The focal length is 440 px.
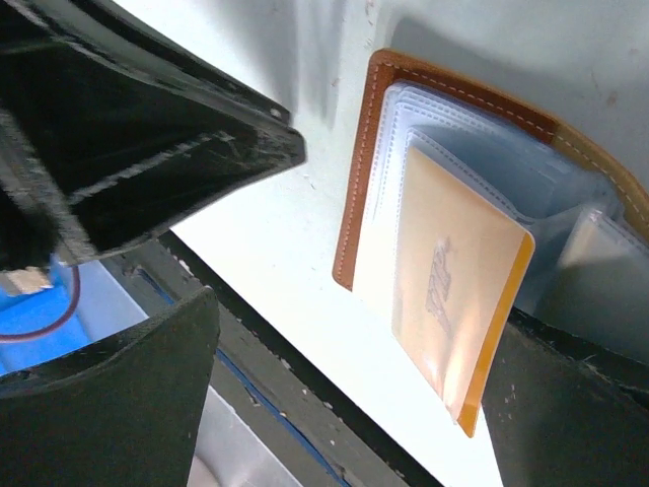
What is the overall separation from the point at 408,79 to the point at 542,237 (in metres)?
0.063

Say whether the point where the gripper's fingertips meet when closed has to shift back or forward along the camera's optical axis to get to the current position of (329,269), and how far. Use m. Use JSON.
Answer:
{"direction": "forward", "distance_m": 0.055}

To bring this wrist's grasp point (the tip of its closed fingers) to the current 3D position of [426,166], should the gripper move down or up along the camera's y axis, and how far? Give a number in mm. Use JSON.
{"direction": "up", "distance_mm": 40}

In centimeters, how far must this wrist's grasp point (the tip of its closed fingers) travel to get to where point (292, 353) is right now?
12.6

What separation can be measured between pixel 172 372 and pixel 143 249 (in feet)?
0.857

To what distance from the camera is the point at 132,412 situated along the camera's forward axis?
0.292 feet

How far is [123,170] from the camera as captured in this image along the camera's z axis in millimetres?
129

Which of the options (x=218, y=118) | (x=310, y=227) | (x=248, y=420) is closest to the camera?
(x=218, y=118)

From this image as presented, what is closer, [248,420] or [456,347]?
[456,347]

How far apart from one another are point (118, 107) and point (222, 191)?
0.136 ft

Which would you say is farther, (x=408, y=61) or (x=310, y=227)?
(x=310, y=227)

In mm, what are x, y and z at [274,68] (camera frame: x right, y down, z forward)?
(-20, -69, 172)

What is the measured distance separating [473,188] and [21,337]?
0.417m

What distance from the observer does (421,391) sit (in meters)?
0.197

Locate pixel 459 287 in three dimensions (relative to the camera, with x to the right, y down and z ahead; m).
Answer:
(0.039, 0.013, 0.123)

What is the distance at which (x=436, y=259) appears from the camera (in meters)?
0.131

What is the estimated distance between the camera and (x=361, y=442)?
0.250 meters

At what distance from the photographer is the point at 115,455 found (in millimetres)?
83

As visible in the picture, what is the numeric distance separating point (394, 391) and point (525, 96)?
0.148 m

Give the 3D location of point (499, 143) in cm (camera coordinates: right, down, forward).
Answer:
(4.6, -2.6, 11.4)

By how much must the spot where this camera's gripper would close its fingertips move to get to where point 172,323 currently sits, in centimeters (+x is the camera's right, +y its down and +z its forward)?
(-4.3, 0.2, -3.9)

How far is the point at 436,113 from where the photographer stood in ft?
0.411

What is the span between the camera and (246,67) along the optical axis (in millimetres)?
182

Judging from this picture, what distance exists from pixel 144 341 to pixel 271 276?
0.474 feet

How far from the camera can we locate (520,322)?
0.351 feet

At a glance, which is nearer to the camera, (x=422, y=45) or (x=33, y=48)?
(x=33, y=48)

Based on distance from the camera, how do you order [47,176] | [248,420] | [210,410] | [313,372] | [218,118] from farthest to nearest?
[210,410] → [248,420] → [313,372] → [218,118] → [47,176]
